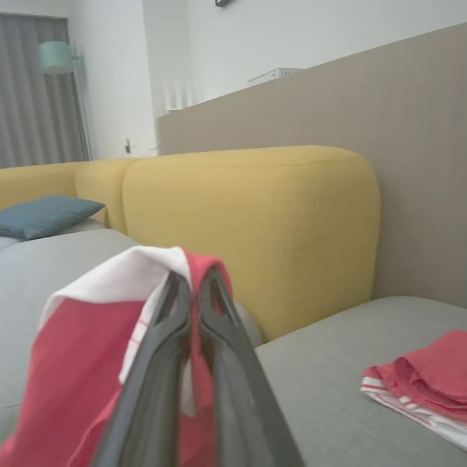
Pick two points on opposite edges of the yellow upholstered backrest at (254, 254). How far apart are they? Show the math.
Physical size ≈ 43.6 cm
Edge pixels: (247, 150), (259, 326)
Size in pixels = √((259 − 247)² + (326 − 150)²) = 176 px
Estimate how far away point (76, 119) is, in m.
3.391
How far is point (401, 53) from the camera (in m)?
0.664
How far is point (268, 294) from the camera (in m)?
0.716
